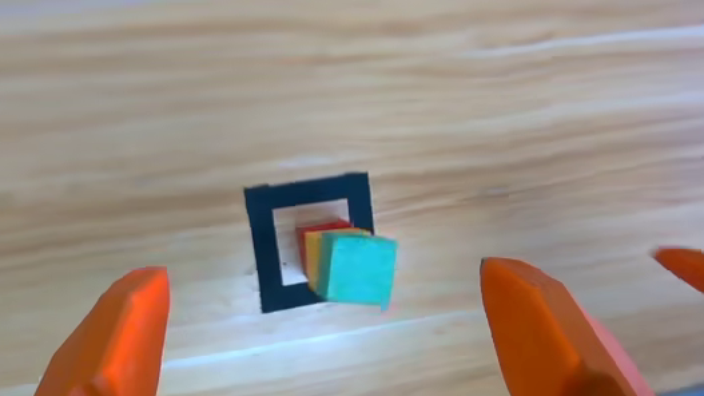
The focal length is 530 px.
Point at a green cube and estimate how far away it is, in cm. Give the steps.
Pixel: (356, 262)
Endpoints: (353, 302), (360, 235)
Size in the image = sqrt((360 - 353)^2 + (302 - 235)^2) = 67 px
Real size ≈ 4.0 cm
Distance from the camera = focal length * real size / size in the image = 530 * 4.0 / 67 = 31.6 cm
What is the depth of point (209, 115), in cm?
40.9
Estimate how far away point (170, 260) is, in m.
0.417
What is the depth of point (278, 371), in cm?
43.8
